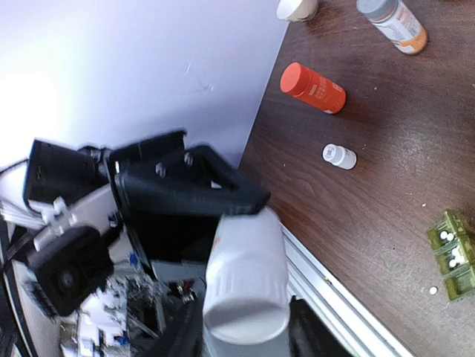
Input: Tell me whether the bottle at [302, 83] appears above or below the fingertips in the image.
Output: above
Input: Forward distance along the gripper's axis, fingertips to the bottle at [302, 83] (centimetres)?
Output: ~31.7 centimetres
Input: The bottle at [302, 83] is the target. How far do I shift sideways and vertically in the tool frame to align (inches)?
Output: 3.5 inches to the right, 2.9 inches up
